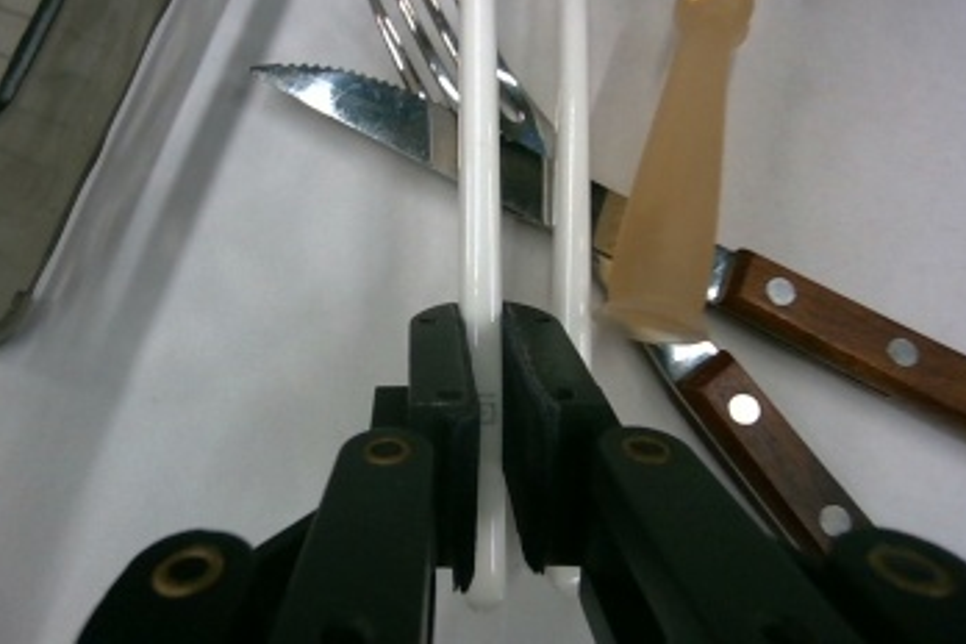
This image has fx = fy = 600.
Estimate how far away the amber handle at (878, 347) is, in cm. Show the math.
Real size ≈ 1.4 cm
Edges: (862, 382), (892, 320)
Size in the image = sqrt((892 - 862)^2 + (382 - 320)^2) = 69 px
Distance = focal length * real size / size in the image = 600 * 1.4 / 69 = 12.2 cm
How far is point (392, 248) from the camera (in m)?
0.129
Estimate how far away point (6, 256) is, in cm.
10.9
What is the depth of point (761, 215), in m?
0.135
